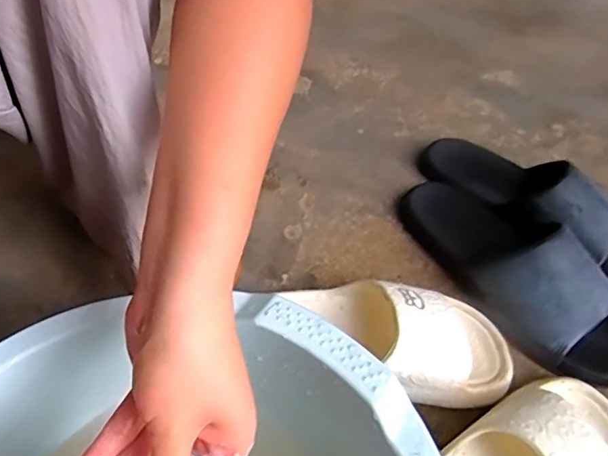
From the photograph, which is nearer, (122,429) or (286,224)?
(122,429)

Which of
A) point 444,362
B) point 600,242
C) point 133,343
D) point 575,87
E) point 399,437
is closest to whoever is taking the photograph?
point 133,343

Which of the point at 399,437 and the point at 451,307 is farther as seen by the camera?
the point at 451,307

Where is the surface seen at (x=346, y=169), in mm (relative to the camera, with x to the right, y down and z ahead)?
(53, -78, 656)

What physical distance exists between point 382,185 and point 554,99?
360 millimetres

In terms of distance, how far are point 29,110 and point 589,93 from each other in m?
0.827

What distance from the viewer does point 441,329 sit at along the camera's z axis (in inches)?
18.62

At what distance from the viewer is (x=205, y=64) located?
0.257m

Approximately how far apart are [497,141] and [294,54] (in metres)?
0.506

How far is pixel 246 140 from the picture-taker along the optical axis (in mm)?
261

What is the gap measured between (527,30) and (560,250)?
584 millimetres

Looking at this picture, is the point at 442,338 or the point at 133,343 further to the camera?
the point at 442,338

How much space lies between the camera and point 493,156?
26.99 inches

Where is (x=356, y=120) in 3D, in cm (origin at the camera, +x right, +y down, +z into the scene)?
(7.3, -15.5, 71.9)

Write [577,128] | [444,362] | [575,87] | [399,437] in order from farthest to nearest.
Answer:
[575,87], [577,128], [444,362], [399,437]

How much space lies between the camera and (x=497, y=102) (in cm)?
77.8

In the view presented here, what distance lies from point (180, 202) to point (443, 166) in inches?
18.82

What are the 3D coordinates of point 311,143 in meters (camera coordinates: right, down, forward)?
(0.007, -0.116, 0.678)

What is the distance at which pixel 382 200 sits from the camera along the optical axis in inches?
24.84

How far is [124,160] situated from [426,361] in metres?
0.301

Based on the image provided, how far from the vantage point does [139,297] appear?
0.251 m

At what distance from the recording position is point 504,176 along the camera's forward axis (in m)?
0.649

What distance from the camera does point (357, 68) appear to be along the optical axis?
813 mm
